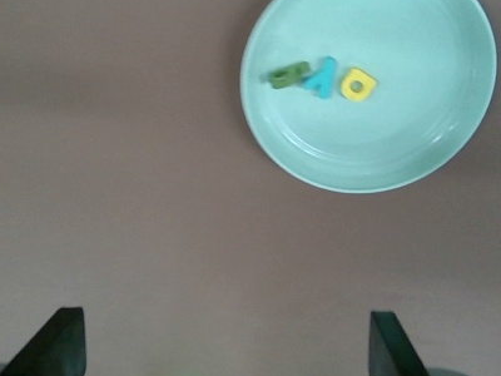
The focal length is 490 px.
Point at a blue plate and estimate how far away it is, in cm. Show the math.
Position in the image: (392, 16)
Edges: (241, 72), (495, 72)
Span in pixels = 495 − 241 = 254 px
Actual span ≈ 19.9 cm
Distance = focal length × actual span / span in pixels = 490 × 19.9 / 254 = 38.4 cm
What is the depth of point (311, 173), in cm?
42.7
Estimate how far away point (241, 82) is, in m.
0.411
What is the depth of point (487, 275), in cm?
50.3
